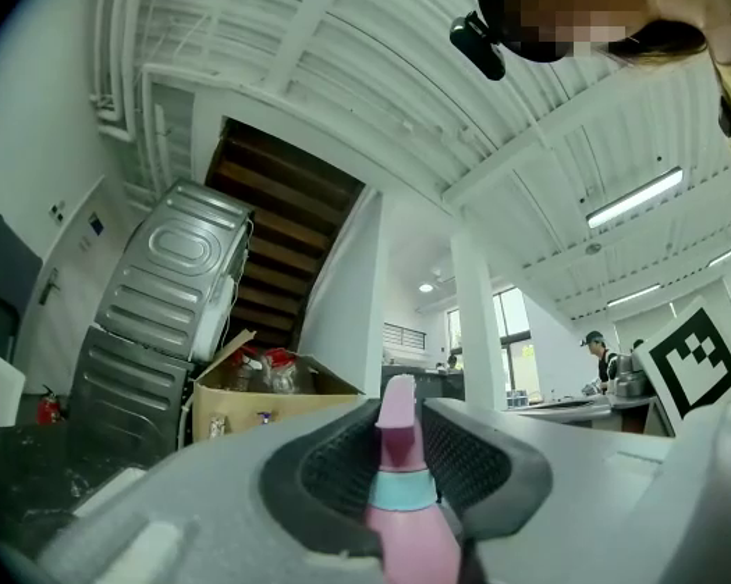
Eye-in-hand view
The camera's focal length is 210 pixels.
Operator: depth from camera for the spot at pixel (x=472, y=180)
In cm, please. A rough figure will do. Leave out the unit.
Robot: 155
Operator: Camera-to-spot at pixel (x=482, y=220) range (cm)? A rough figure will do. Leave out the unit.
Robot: 204
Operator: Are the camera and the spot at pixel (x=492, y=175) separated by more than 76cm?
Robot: Yes
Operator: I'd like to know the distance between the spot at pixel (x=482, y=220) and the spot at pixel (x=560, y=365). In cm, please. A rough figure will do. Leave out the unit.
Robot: 516
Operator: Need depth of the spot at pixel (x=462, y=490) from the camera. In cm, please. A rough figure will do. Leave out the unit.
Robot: 5
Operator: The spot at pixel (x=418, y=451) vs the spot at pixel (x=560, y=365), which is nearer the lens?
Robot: spot at pixel (x=418, y=451)
